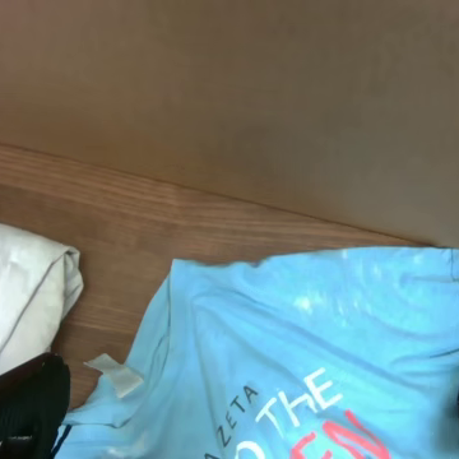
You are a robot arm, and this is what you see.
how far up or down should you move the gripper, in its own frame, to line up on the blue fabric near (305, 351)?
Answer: Down 21.3 cm.
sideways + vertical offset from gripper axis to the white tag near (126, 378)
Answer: Left 12.8 cm; down 21.3 cm.
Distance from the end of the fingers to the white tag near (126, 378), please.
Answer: Roughly 32.3 cm.
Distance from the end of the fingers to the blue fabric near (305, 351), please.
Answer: Roughly 32.4 cm.
